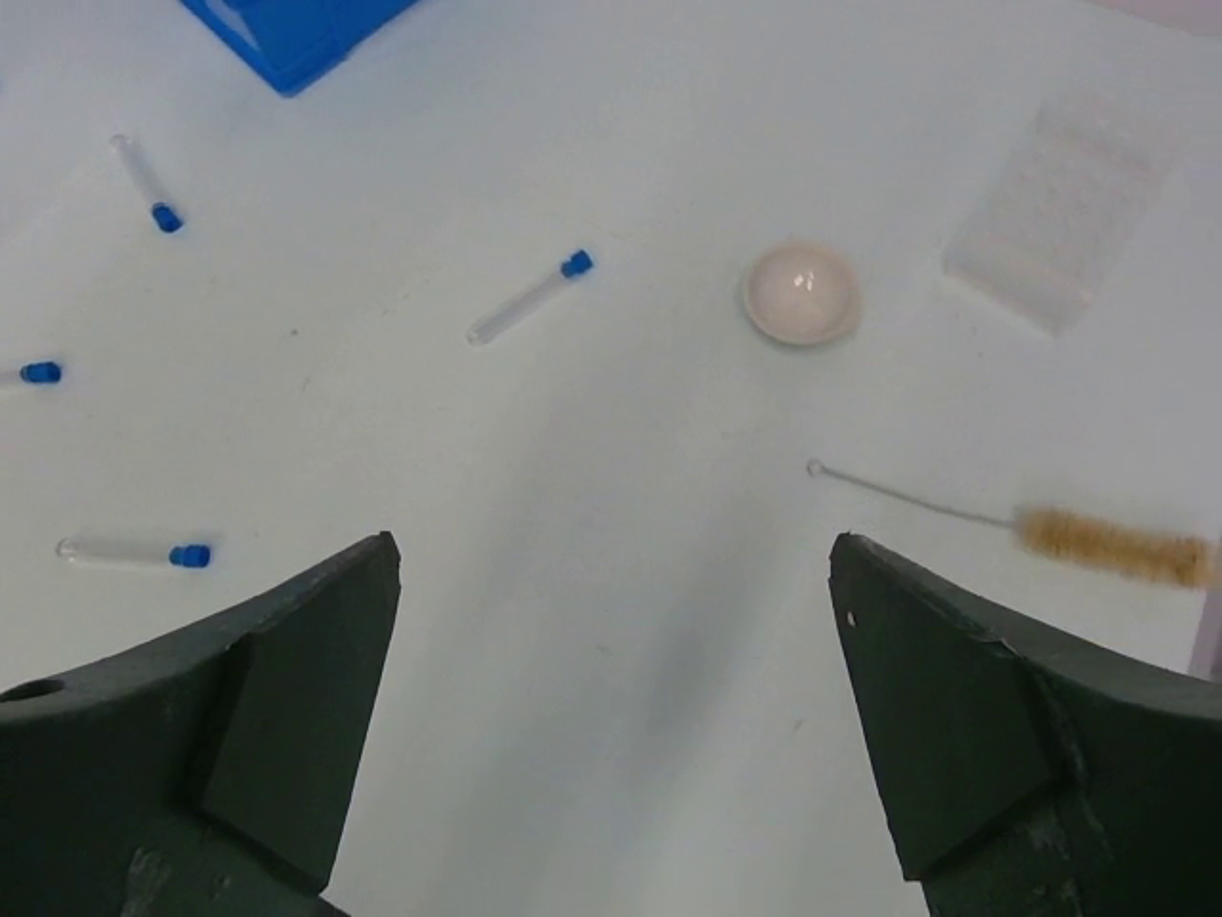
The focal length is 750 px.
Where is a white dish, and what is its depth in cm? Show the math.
Location: (802, 295)
Edge pixels: (743, 294), (860, 294)
Apparent span = 860 - 743 = 117 px
True span: about 6.8 cm
Distance = focal length * true span / apparent span = 750 * 6.8 / 117 = 43.6 cm
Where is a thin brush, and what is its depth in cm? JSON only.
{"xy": [1112, 541], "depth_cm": 38.1}
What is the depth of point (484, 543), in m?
0.405
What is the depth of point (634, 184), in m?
0.472
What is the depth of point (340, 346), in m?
0.447
